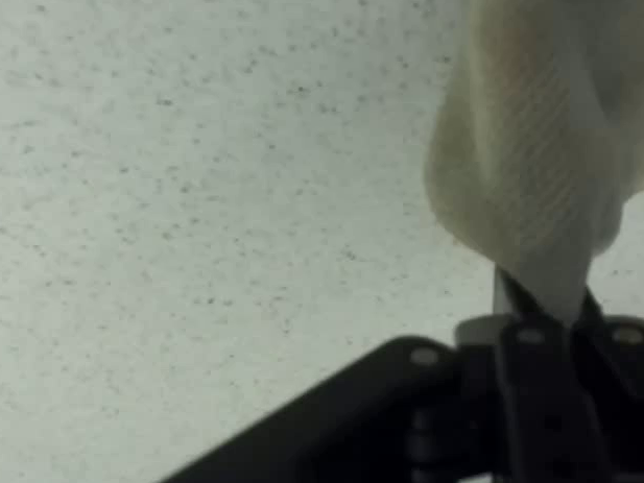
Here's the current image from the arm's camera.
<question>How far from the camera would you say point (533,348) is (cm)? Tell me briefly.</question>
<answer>12.1 centimeters, roughly.</answer>
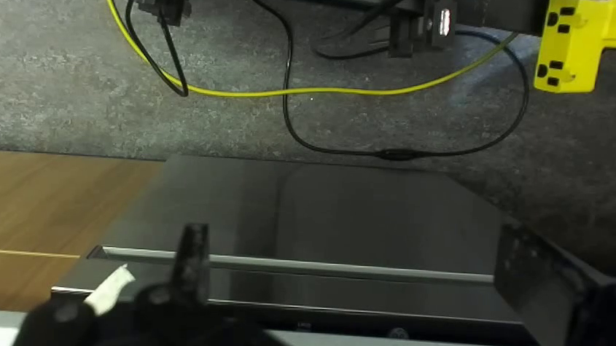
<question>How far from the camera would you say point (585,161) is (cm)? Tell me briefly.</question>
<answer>131.3 centimeters, roughly.</answer>
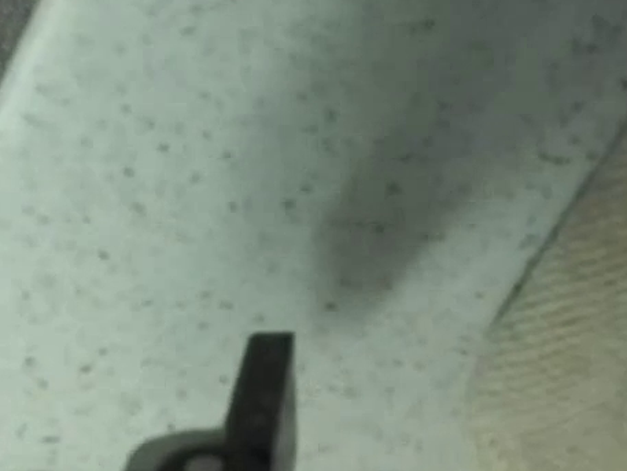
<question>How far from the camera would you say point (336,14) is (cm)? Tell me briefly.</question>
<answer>14.9 centimeters, roughly.</answer>
